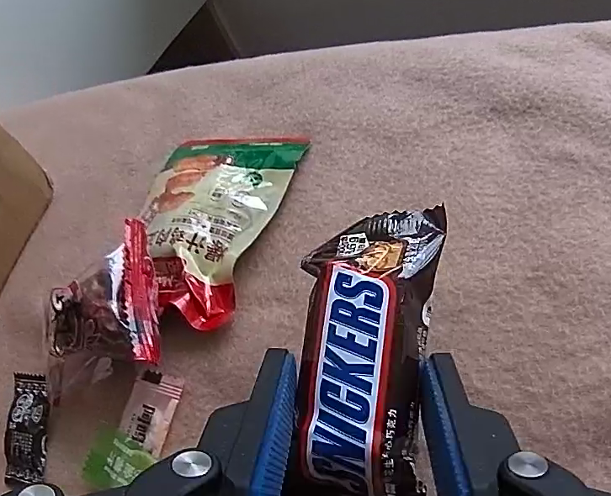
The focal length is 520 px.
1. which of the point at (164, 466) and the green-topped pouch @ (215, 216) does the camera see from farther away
the green-topped pouch @ (215, 216)
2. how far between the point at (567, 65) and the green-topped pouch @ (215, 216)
16.5 cm
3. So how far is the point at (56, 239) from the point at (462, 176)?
21.1 cm
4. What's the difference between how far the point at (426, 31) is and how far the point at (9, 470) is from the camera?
48.4 cm
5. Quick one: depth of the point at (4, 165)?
25.0 cm
